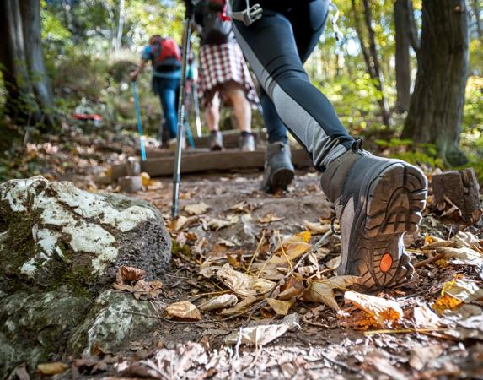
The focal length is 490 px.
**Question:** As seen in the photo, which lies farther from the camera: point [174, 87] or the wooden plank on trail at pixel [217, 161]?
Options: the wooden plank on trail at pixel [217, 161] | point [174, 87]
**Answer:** point [174, 87]

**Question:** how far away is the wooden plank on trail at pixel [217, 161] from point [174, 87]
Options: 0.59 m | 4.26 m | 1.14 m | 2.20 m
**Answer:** 1.14 m

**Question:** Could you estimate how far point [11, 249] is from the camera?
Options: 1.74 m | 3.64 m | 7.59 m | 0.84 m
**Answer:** 1.74 m

